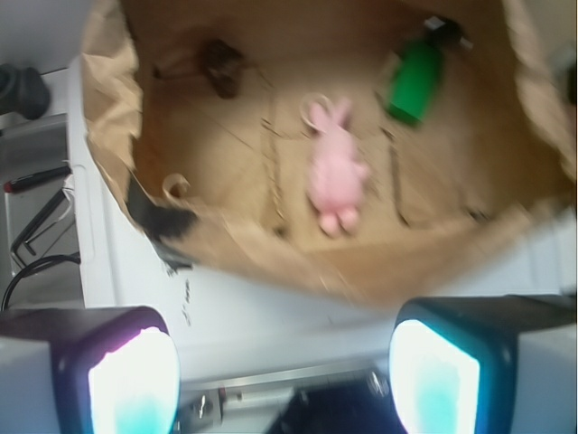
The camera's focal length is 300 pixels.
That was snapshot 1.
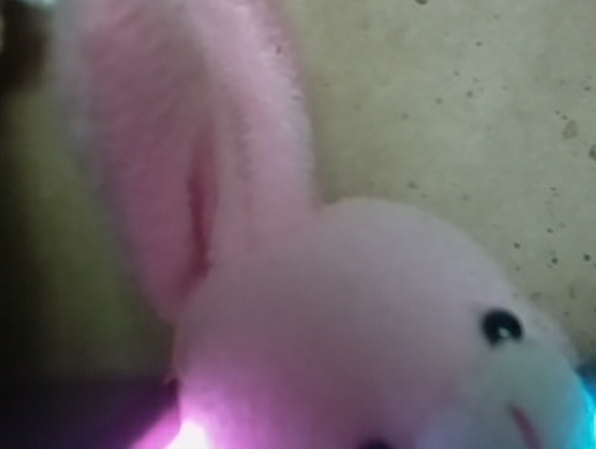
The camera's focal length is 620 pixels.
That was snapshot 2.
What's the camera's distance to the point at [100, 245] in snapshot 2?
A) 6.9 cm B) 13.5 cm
A)
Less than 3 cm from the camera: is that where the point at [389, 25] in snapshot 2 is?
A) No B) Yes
A)
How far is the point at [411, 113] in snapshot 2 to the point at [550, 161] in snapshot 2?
1.8 cm.
